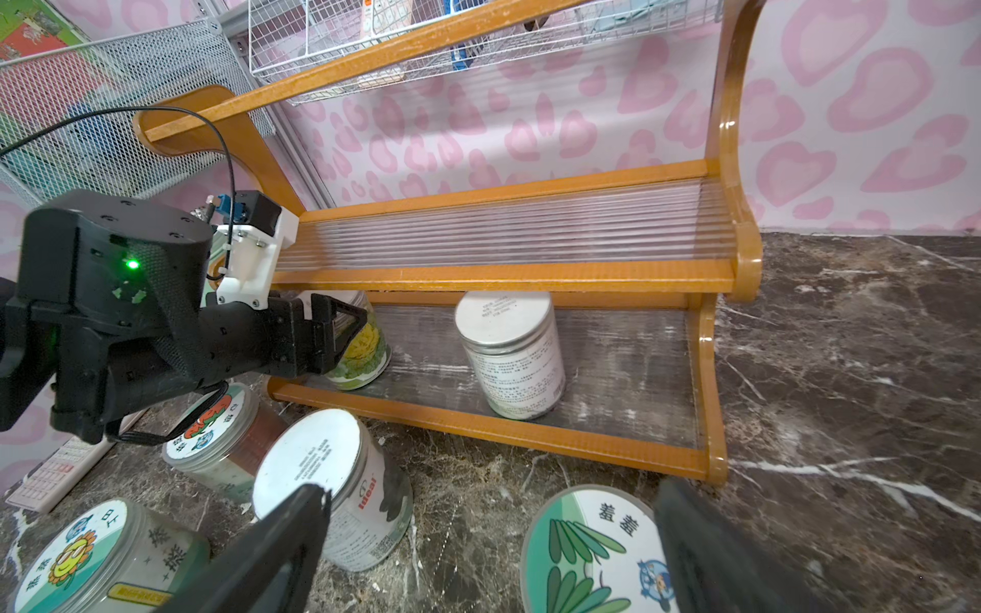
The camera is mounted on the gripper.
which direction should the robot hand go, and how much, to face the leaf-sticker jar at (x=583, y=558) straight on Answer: right 51 mm, down 105 mm
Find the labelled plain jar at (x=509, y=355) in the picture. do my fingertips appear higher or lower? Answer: lower
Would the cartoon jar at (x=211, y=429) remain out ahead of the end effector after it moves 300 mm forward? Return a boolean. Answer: false
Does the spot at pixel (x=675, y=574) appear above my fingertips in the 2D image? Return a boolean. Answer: false
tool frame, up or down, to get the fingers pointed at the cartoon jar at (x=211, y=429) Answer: down
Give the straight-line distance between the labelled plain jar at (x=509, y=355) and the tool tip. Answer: around 181 mm
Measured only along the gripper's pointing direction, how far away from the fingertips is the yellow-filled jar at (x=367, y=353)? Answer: around 272 mm
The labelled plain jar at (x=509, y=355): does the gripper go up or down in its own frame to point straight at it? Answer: down
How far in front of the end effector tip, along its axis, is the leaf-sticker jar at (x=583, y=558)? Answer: around 46 mm
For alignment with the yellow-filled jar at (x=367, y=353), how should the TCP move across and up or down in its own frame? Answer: left 142 mm, down 135 mm
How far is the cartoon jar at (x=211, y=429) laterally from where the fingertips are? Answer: left 265 mm
